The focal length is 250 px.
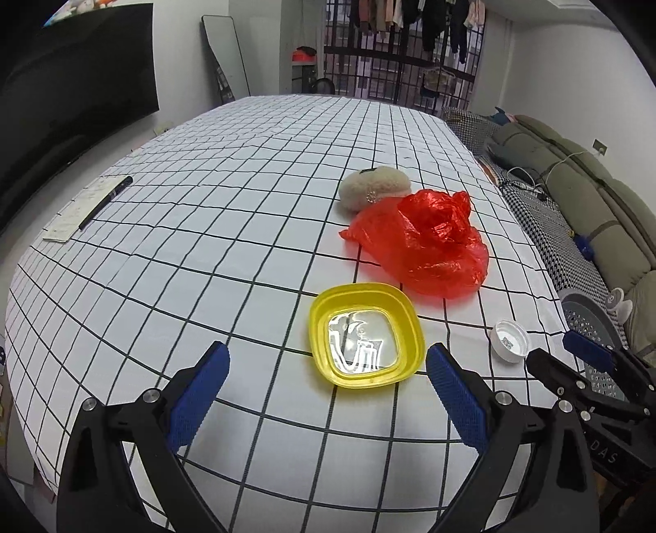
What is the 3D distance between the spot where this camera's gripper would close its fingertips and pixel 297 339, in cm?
4.3

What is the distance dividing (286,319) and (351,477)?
116mm

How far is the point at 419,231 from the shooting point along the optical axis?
16.9 cm

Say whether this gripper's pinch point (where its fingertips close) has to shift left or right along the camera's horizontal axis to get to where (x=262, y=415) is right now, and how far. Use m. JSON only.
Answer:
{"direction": "left", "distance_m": 0.039}

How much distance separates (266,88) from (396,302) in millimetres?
2479

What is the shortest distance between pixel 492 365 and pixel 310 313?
0.146 m

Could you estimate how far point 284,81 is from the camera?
1.886 metres

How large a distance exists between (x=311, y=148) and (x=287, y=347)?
0.356 m

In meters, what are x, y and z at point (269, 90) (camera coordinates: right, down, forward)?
(-0.547, -1.713, 1.841)

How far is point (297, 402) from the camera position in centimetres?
13.8

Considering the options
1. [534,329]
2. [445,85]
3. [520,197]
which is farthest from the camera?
[445,85]

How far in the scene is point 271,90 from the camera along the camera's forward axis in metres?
1.841

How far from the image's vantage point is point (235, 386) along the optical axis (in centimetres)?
14.0

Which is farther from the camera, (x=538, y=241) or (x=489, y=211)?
(x=538, y=241)

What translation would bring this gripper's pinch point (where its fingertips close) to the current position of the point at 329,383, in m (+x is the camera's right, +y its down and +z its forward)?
(0.001, 0.033, 0.017)

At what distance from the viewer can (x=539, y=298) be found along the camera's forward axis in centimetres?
20.1

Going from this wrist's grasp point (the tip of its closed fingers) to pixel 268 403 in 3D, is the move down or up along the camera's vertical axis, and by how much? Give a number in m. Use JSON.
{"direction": "down", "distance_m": 0.044}

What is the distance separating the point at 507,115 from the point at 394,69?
1.771 m

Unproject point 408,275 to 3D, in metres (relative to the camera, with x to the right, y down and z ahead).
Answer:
(0.059, 0.001, 0.179)

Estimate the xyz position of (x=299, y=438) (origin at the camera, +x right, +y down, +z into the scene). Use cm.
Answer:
(-1.7, 9.5, 12.3)

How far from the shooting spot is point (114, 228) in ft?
0.781

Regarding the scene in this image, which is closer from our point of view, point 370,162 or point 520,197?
point 370,162

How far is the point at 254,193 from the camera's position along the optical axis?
287 millimetres

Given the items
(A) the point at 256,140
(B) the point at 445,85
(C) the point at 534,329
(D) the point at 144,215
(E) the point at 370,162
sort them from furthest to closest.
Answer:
(B) the point at 445,85 → (A) the point at 256,140 → (E) the point at 370,162 → (D) the point at 144,215 → (C) the point at 534,329

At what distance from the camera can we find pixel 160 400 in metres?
0.060

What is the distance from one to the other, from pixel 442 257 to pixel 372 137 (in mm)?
404

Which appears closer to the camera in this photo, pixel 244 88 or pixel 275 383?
pixel 275 383
